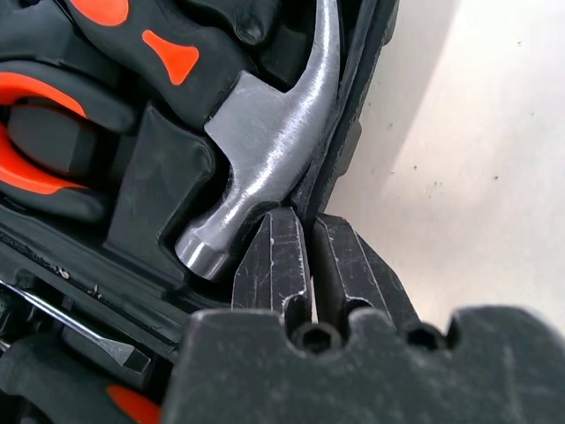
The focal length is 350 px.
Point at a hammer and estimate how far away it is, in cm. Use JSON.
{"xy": [274, 132], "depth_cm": 10.3}
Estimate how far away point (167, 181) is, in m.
0.11
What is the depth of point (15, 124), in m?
0.13
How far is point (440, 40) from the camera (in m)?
0.12
